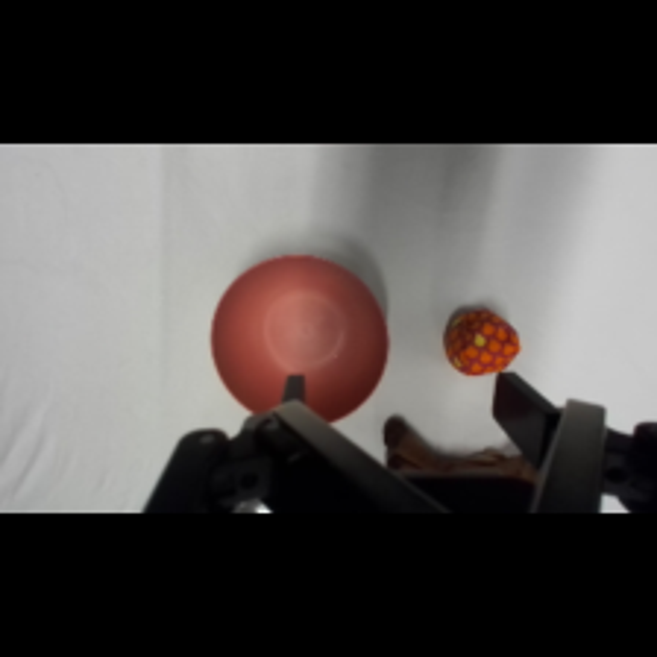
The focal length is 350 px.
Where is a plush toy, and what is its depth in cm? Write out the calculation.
Pixel: (476, 344)
Endpoints: (483, 312), (483, 373)
Size in the image = 373 - 312 = 61 px
Physical size ≈ 6.0 cm
Depth = focal length * physical size / size in the image = 350 * 6.0 / 61 = 34.4 cm
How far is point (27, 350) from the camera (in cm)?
42.4
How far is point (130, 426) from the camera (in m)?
0.441
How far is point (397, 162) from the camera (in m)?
0.357
